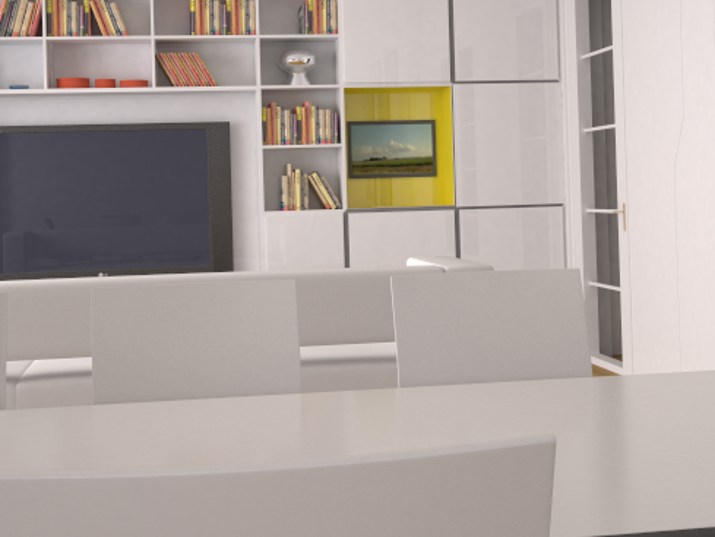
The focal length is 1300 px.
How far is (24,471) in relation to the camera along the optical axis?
1.02 metres

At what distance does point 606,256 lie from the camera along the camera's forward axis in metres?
8.48

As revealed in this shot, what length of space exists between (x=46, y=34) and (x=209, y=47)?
1063 millimetres

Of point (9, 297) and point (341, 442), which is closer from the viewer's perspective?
point (341, 442)

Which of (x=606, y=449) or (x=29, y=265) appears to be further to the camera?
(x=29, y=265)

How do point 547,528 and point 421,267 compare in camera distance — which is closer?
point 547,528

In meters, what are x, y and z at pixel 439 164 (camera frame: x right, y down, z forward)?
(0.56, -0.71, 8.82)

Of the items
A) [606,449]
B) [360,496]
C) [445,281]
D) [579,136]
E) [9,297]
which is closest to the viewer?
[360,496]

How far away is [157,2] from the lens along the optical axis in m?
8.50

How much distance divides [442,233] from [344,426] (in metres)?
6.30

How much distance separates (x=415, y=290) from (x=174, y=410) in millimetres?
809

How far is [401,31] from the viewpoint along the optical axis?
8.43m

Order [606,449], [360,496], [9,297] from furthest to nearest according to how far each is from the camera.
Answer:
[9,297], [606,449], [360,496]

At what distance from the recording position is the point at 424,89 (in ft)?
28.8

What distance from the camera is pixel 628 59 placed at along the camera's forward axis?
24.0 ft

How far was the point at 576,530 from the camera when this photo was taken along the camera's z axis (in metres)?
1.56

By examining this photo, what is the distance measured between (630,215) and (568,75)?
139 centimetres

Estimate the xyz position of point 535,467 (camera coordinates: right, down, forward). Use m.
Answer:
(0.15, 0.16, 1.08)

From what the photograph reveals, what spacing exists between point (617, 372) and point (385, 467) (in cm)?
690

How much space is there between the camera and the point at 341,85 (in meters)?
8.42

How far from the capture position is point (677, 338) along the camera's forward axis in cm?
680

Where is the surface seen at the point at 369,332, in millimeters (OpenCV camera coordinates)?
(43, 227, 4642)

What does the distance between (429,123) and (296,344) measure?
5.89 m
